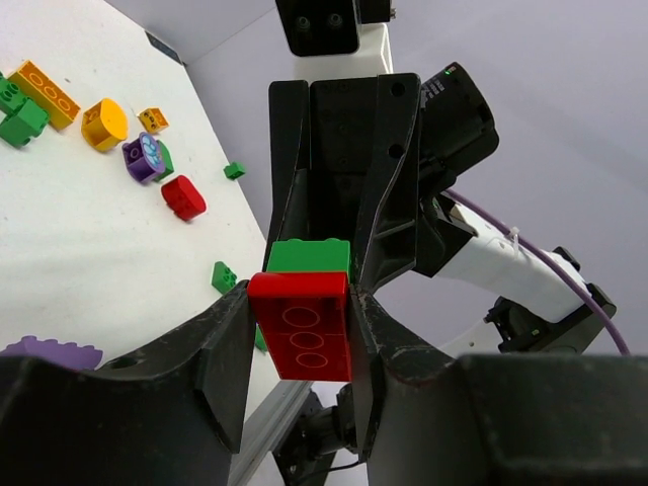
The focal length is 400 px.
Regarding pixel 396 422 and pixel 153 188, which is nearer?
pixel 396 422

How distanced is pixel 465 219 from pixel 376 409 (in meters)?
0.317

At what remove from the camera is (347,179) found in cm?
22.5

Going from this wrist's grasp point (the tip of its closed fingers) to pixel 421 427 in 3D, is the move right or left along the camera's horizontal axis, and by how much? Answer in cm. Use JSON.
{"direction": "right", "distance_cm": 1.9}

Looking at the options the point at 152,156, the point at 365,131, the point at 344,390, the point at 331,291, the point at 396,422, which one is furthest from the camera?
the point at 344,390

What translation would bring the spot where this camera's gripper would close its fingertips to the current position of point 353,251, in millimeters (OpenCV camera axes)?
(21, -15, 18)

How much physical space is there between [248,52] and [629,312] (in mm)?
949

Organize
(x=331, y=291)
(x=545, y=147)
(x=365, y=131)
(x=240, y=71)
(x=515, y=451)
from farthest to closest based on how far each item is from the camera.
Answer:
(x=240, y=71) > (x=545, y=147) > (x=365, y=131) > (x=331, y=291) > (x=515, y=451)

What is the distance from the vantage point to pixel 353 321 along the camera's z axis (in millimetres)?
112

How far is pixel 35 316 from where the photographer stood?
320mm

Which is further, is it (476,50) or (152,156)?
(476,50)

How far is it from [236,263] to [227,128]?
1.272 ft

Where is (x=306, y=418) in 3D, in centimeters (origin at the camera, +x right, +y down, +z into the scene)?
(-1.6, 26.8, 61.7)

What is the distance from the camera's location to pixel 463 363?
0.038 m

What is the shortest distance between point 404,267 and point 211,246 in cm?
47.4

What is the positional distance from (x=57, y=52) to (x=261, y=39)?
1.636 ft

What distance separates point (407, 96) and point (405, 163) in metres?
0.033

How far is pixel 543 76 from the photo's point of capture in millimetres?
761

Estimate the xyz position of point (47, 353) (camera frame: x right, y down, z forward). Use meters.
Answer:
(-0.193, 0.077, 0.282)

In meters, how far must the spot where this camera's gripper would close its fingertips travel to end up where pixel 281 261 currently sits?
0.015

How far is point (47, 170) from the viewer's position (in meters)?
0.395

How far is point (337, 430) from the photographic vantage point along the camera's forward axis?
58.7 cm

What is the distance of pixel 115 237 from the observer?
0.443 meters

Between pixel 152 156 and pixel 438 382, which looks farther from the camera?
pixel 152 156

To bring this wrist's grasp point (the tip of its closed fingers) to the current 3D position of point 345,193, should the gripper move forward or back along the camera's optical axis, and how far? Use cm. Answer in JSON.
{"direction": "forward", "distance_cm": 7.8}

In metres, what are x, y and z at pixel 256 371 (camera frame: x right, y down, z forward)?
(-0.089, 0.185, 0.590)

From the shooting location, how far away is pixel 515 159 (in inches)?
30.67
